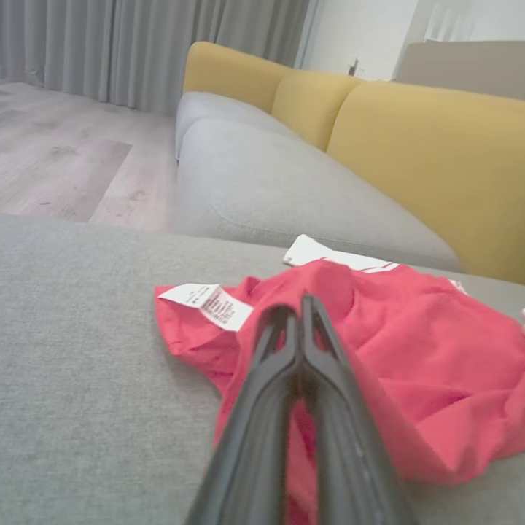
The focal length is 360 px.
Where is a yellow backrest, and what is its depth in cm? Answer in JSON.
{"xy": [521, 176], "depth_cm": 70.7}
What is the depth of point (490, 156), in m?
0.78
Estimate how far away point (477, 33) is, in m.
1.59
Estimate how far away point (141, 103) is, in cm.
313.5
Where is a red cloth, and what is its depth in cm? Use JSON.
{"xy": [469, 402], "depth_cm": 21.1}
